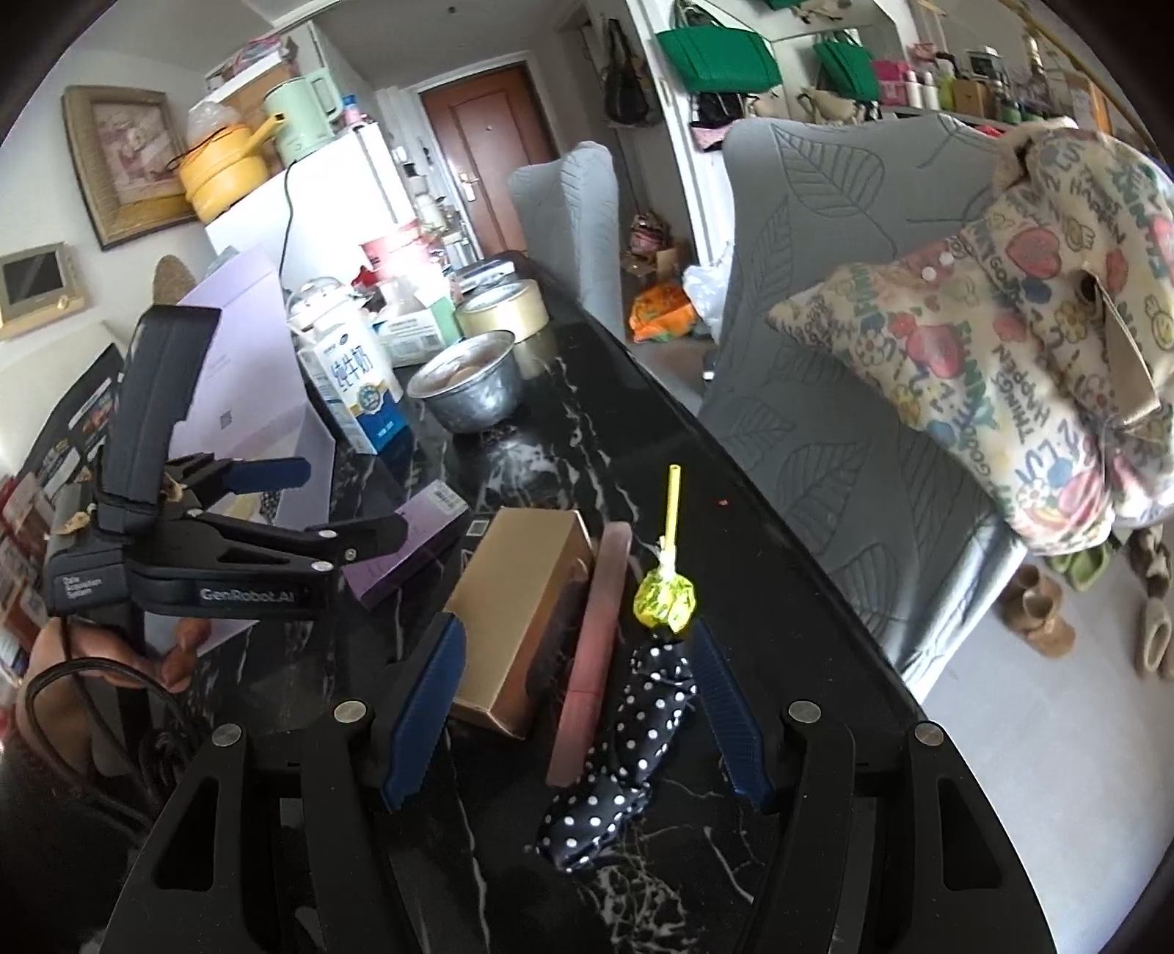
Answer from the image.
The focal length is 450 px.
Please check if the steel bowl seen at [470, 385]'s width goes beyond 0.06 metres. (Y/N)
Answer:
Y
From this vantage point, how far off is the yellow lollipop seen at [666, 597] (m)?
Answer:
0.177 metres
